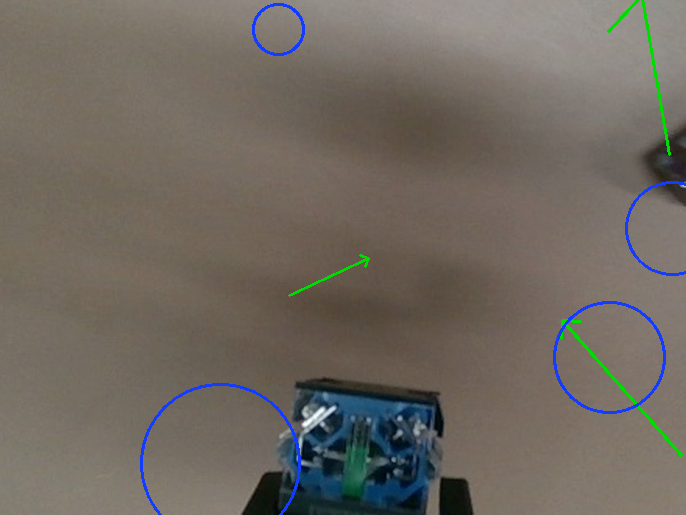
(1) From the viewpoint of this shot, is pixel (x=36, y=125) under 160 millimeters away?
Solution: no
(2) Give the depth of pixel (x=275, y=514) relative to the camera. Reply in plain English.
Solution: It's about 140 millimeters away.
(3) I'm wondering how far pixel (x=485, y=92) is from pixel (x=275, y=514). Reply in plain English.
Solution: Around 198 millimeters.
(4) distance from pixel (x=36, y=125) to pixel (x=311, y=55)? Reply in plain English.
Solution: Around 138 millimeters, point to point.
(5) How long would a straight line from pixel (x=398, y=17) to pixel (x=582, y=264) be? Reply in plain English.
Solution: It's about 141 millimeters.
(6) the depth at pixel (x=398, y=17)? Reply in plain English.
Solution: About 261 millimeters from the camera.
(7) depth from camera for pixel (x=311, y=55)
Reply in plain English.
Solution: That's 272 millimeters.
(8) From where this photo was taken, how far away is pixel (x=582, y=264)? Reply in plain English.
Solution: About 282 millimeters.
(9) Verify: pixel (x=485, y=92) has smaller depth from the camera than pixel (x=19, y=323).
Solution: yes
